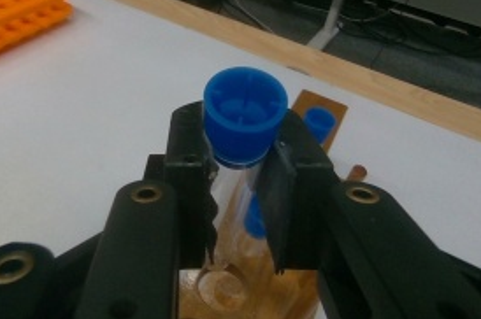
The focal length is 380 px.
**Question:** To grasp the blue cap at column 244, row 100, what opening width is needed? Report lengths in m. Number only.
**Answer:** 0.017

